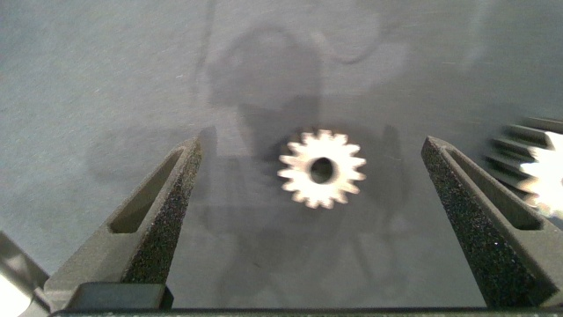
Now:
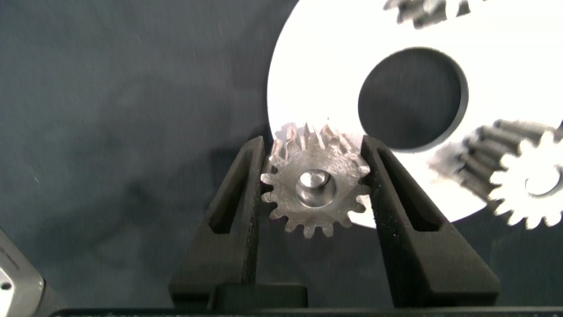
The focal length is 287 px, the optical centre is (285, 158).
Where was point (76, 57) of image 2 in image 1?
out of view
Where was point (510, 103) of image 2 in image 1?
out of view
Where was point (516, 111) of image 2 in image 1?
out of view
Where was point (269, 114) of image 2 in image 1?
out of view
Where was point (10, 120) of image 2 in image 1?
out of view
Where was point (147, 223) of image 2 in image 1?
out of view
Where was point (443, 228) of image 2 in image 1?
on the gripper
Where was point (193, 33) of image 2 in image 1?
out of view
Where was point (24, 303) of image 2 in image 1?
out of view
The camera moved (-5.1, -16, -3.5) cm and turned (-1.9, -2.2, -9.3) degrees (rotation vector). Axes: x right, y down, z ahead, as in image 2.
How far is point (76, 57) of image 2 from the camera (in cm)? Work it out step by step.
Same point in image 1: out of view, so can't triangulate
Estimated depth ≈ 14.8 cm
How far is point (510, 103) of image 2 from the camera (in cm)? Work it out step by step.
Same point in image 1: out of view, so can't triangulate
Estimated depth ≈ 13.2 cm
